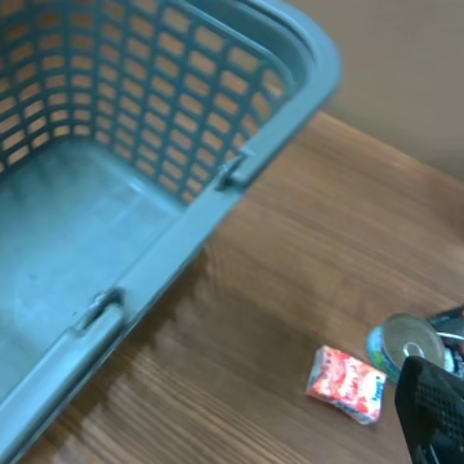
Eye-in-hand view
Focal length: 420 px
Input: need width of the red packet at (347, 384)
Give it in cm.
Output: 5.2 cm
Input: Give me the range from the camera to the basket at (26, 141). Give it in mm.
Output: 474 mm
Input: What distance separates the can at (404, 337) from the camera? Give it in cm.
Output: 46.2 cm
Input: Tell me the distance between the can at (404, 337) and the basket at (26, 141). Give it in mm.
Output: 478 mm
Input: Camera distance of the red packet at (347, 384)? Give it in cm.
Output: 42.0 cm
